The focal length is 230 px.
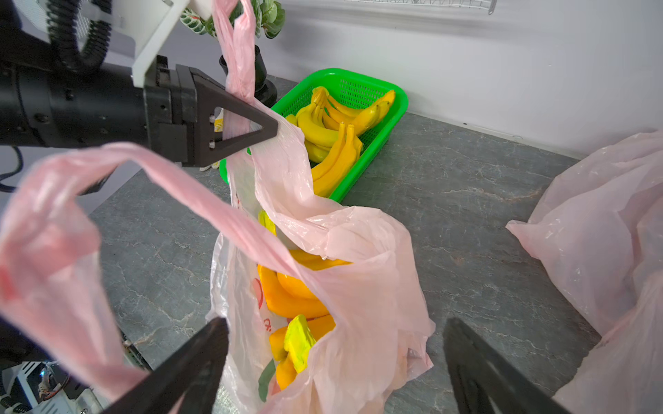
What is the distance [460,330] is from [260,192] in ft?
0.643

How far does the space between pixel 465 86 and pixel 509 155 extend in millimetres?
166

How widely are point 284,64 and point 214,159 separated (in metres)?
0.666

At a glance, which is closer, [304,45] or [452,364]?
[452,364]

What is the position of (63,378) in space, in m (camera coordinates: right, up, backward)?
(-0.443, -0.272, -0.382)

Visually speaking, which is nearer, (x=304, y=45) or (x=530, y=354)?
(x=530, y=354)

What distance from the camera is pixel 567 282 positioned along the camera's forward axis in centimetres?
31.8

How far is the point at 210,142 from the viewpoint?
0.184 meters

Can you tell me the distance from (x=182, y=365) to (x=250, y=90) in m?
0.179

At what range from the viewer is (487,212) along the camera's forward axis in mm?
433

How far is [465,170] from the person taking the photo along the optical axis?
1.594 ft

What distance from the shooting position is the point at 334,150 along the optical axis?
0.424 m

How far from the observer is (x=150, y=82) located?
0.488 feet

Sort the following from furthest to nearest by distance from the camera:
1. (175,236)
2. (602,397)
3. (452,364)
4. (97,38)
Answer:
(175,236) > (602,397) > (97,38) > (452,364)

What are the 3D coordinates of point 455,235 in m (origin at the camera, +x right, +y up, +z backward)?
(0.222, -0.057, -0.420)

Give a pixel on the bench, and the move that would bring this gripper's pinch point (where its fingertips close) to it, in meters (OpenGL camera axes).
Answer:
(467, 201), offset (0.258, 0.051, -0.354)

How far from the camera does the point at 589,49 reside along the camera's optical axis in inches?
14.42

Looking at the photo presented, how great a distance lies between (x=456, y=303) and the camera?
0.365 metres
